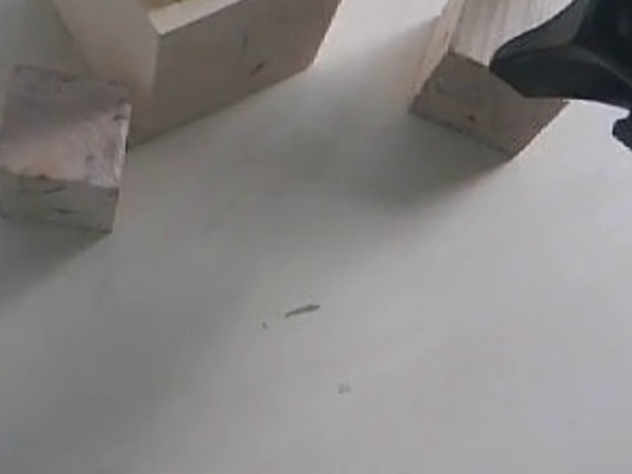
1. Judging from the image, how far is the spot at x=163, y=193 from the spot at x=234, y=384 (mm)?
75 millimeters
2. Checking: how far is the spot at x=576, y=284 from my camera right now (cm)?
41.7 centimeters
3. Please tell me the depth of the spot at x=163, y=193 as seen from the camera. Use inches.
15.5 inches
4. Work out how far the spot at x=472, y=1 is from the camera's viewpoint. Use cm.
39.2 centimeters
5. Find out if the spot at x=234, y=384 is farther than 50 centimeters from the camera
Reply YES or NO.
NO
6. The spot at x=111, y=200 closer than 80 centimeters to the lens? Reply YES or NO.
YES
